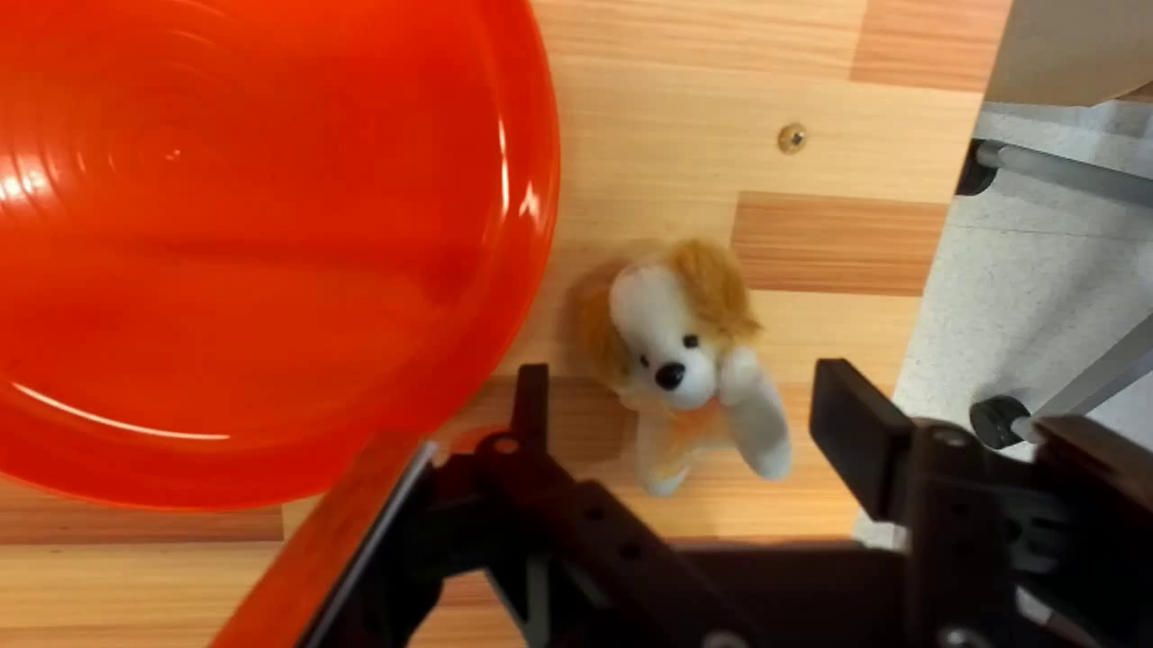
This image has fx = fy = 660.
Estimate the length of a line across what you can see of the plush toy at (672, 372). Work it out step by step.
Real span ≈ 6.0 cm
Endpoints: (640, 257), (696, 454)
Span in the image = √((696 − 640)² + (454 − 257)²) = 205 px
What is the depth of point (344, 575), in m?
0.09
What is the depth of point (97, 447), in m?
0.18
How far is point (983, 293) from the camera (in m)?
0.81
